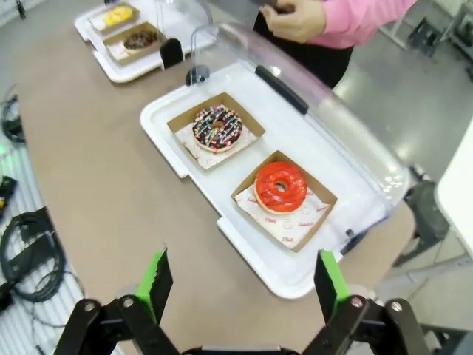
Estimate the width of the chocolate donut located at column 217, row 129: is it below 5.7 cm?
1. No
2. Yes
1

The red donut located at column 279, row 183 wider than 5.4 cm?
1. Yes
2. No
1

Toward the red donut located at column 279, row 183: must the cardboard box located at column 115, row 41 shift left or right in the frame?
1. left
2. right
2

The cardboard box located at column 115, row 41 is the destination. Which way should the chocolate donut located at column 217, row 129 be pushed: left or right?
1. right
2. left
2

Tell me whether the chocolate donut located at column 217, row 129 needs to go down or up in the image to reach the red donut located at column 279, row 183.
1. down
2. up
1

